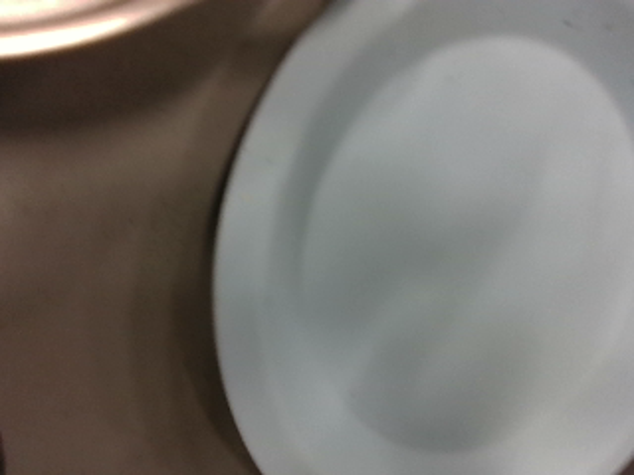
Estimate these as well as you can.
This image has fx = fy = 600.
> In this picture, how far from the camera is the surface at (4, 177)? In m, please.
Depth: 0.115 m.
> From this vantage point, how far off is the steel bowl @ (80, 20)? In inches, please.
Looks like 4.2 in.
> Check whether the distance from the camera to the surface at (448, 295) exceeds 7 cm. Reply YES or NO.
YES
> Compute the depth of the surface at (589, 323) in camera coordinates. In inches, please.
7.3 in.
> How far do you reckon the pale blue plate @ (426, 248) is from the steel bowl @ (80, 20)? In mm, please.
Around 94 mm, point to point.
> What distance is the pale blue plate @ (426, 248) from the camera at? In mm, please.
About 157 mm.
